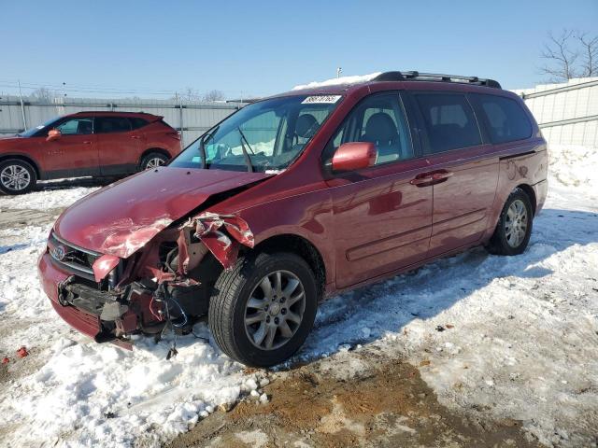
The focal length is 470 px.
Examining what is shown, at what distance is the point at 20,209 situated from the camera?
28.0 ft

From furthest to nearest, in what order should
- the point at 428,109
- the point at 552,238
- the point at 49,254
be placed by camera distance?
the point at 552,238
the point at 428,109
the point at 49,254

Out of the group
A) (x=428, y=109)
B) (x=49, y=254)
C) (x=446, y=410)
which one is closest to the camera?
(x=446, y=410)

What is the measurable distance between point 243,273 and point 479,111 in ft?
10.6

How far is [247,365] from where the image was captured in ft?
9.95

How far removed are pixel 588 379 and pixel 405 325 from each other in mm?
1257

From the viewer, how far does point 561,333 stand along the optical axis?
356 cm

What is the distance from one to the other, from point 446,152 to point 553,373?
2010 millimetres

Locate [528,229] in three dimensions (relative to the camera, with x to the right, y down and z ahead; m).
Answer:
(2.63, 0.06, 5.34)

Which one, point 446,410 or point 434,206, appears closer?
point 446,410

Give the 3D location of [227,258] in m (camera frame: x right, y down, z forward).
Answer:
(-0.42, 0.20, 2.72)

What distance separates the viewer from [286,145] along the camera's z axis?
353 centimetres

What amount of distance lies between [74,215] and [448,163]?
3.08 meters

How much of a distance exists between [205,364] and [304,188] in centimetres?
136

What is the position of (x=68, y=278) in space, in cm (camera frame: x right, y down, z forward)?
(-146, 35, 294)

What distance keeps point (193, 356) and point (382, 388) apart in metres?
1.26

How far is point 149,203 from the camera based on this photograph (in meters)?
3.01

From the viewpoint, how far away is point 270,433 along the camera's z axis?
8.23 feet

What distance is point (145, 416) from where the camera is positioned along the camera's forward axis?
2621 mm

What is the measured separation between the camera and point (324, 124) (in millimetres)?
3473

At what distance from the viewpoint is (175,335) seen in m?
3.23

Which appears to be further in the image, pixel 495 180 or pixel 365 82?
pixel 495 180

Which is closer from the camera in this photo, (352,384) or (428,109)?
(352,384)
